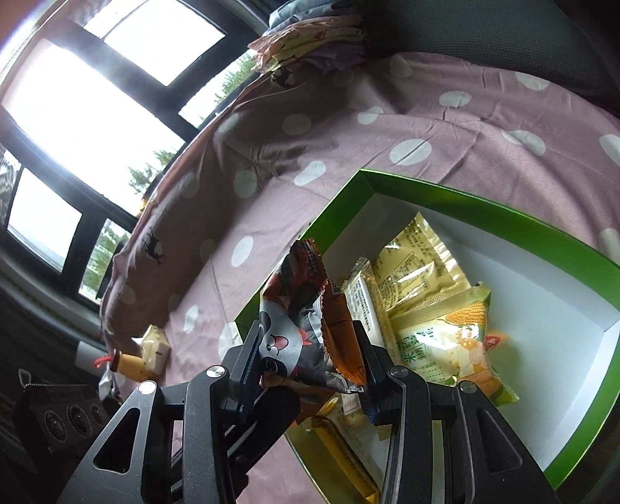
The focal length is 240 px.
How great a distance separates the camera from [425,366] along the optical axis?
11.4 cm

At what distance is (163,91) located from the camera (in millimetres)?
789

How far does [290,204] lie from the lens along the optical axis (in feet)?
1.359

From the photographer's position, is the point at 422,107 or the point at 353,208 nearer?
the point at 353,208

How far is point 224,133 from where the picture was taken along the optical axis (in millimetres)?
512

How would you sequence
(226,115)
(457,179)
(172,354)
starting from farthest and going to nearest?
1. (226,115)
2. (172,354)
3. (457,179)

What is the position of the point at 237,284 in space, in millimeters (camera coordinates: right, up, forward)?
(-124, -34, 406)

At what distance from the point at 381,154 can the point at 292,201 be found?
0.175 m

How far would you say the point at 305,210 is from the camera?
374 millimetres

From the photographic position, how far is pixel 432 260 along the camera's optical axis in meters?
0.163

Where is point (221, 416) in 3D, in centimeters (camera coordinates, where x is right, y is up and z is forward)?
(-2.8, -4.9, 6.3)

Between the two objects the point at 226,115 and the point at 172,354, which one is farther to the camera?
the point at 226,115

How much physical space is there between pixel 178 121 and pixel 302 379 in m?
1.310

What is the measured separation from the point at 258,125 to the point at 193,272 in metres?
0.415

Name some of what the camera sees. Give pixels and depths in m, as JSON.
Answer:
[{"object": "grey-and-red cartoon-printed packet", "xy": [298, 310], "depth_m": 0.103}]

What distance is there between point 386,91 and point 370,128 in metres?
0.125

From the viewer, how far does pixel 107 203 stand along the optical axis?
89.7 centimetres

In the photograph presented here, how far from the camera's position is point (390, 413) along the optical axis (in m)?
0.064
